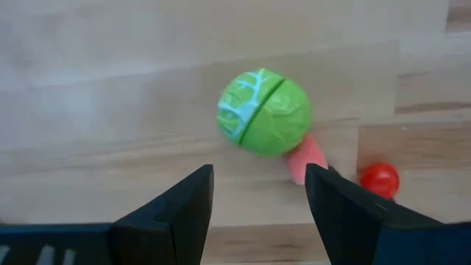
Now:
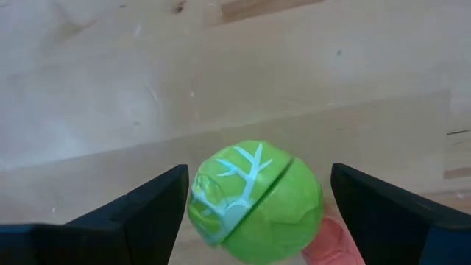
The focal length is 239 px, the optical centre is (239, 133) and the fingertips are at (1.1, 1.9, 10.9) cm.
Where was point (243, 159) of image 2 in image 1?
[251, 77]
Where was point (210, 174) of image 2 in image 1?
[230, 90]
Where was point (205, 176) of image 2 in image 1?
[227, 93]
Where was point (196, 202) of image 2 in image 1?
[222, 111]
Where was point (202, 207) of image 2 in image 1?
[226, 114]
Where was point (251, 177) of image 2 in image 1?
[256, 86]
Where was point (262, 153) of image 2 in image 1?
[263, 72]
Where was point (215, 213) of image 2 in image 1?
[235, 114]
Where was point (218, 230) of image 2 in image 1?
[237, 125]
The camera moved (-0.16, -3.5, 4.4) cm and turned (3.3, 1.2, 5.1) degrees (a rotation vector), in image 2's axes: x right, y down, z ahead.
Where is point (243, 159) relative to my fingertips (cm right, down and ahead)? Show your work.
Match in image 1: (251, 77)
Lens distortion: small
With the camera's turn undone = (251, 77) rotated by (-3.3, -1.2, -5.1) degrees = (242, 91)
Parallax in y = 91 - 159 = -68 px
Pixels from centre = 91 - 133 = -42 px
Depth = (focal length × move down - pixels from centre × move ahead) / parallax = (239 × (-3.5) - (-42) × 4.4) / (-68) = (-836.5 - (-184.8)) / (-68) = -651.7 / (-68) = 9.6 cm
Right of the camera = (x - centre x) × depth / focal length = (243 - 239) × 9.6 / 239 = 0.2 cm
Down from the camera = (y - centre y) × depth / focal length = (159 - 133) × 9.6 / 239 = 1.0 cm
Offset = (right, down, depth) - fingertips = (0.2, 1.0, 9.6) - (1.1, 1.9, 10.9) = (-0.9, -0.9, -1.3) cm
Between the fingers? maybe
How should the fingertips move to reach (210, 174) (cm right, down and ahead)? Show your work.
Match in image 1: (230, 90)
Lens distortion: small
With the camera's turn undone = (230, 90) rotated by (-3.3, -1.2, -5.1) degrees = (222, 105)
Parallax in y = 105 - 174 = -69 px
Pixels from centre = 105 - 133 = -28 px
Depth = (focal length × move down - pixels from centre × move ahead) / parallax = (239 × (-3.5) - (-28) × 4.4) / (-69) = (-836.5 - (-123.2)) / (-69) = -713.3 / (-69) = 10.3 cm
Right of the camera = (x - centre x) × depth / focal length = (210 - 239) × 10.3 / 239 = -1.2 cm
Down from the camera = (y - centre y) × depth / focal length = (174 - 133) × 10.3 / 239 = 1.8 cm
Offset = (right, down, depth) - fingertips = (-1.2, 1.8, 10.3) - (1.1, 1.9, 10.9) = (-2.3, -0.1, -0.6) cm
Between the fingers? maybe
